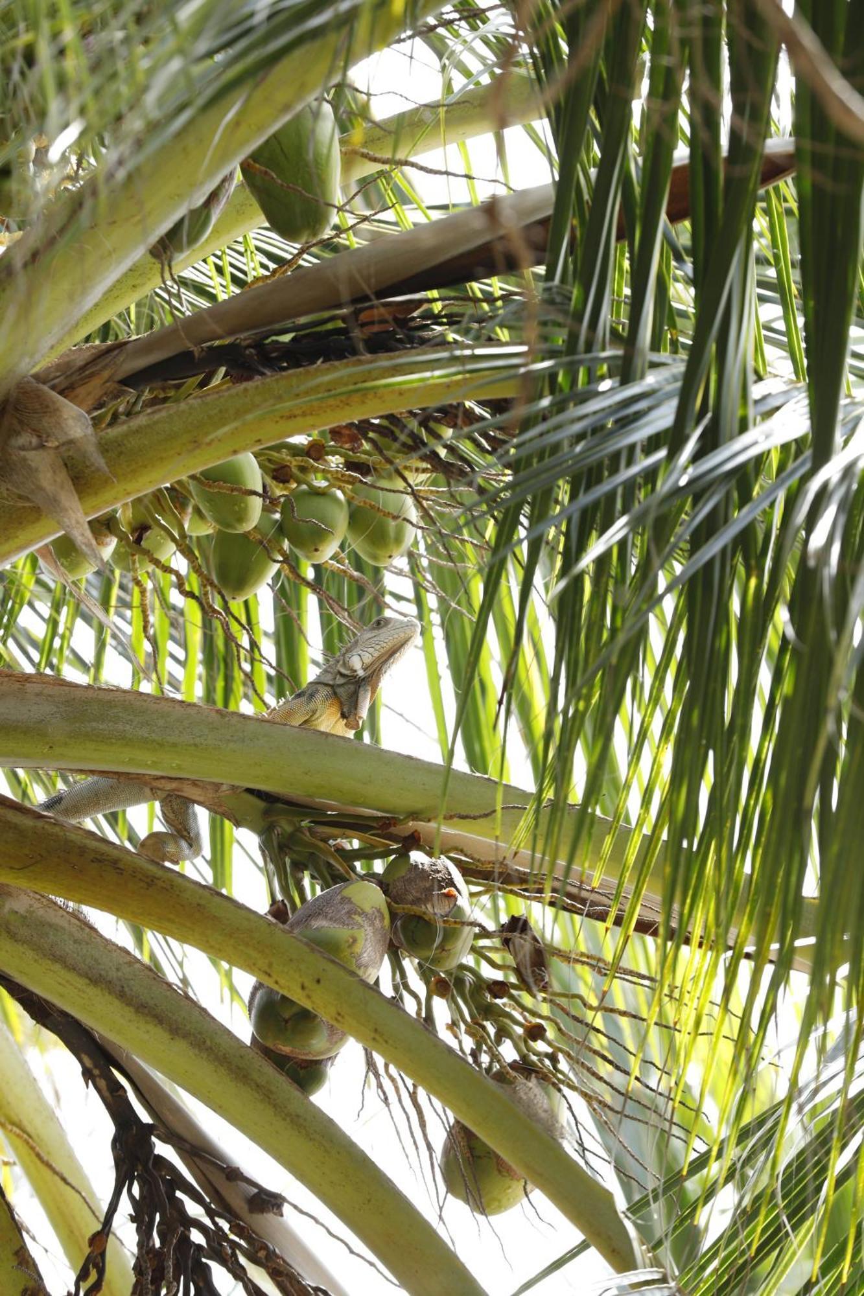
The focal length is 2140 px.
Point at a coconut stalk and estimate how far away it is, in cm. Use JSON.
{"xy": [367, 275], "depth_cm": 224.5}
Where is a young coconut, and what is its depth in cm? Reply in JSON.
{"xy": [345, 942], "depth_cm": 256.4}
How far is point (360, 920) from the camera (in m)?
2.577
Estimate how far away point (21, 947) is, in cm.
259.7
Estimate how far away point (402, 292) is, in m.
2.265
